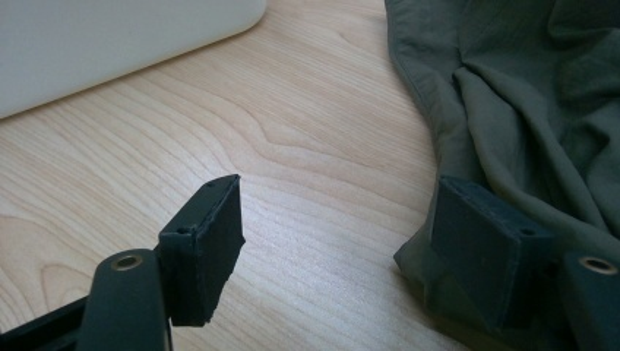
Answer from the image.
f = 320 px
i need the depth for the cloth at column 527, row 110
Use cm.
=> around 13.9 cm
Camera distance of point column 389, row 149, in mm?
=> around 178 mm
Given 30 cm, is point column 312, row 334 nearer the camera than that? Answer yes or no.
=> yes
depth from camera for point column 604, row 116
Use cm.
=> around 12.6 cm
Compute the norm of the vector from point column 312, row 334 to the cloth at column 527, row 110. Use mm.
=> around 134 mm
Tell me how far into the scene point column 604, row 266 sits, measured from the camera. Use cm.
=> around 6.0 cm
